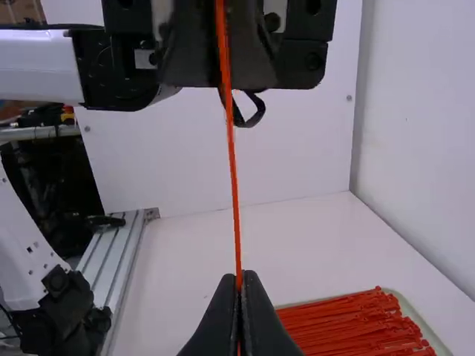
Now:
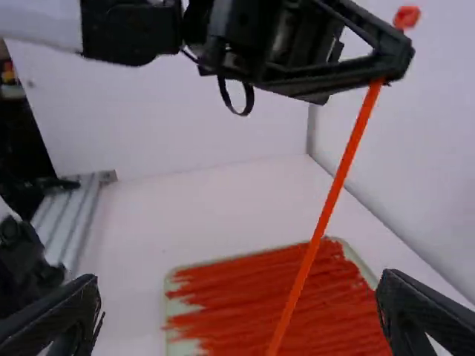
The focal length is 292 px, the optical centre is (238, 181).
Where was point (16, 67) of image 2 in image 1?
[76, 114]
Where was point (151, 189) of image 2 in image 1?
[192, 227]
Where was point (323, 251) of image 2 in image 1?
[375, 305]
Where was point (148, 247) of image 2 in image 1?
[189, 290]
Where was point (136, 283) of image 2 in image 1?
[178, 331]
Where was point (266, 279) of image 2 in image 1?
[314, 335]
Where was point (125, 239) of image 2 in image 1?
[167, 281]
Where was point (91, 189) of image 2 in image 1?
[136, 226]
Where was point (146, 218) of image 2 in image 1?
[188, 258]
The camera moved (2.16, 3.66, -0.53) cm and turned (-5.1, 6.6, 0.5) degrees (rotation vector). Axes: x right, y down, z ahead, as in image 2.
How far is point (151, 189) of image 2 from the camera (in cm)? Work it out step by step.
In image 1: (192, 227)
Lens distortion: small
Without the rotation = (192, 227) rotated by (5.1, -6.6, -0.5) degrees = (158, 202)
Parallax in y = 202 - 189 = 13 px
Pixels from centre = 202 - 181 = 21 px
Depth = (focal length * move down - pixels from centre * move ahead) / parallax = (292 * 3.66 - 21 * (-0.53)) / 13 = (1068.72 - (-11.13)) / 13 = 1079.85 / 13 = 83.1 cm
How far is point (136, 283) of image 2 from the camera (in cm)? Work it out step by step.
In image 1: (178, 331)
Lens distortion: small
Without the rotation = (178, 331) rotated by (5.1, -6.6, -0.5) degrees = (146, 304)
Parallax in y = 304 - 283 = 21 px
Pixels from centre = 304 - 181 = 123 px
Depth = (focal length * move down - pixels from centre * move ahead) / parallax = (292 * 3.66 - 123 * (-0.53)) / 21 = (1068.72 - (-65.19)) / 21 = 1133.91 / 21 = 54.0 cm
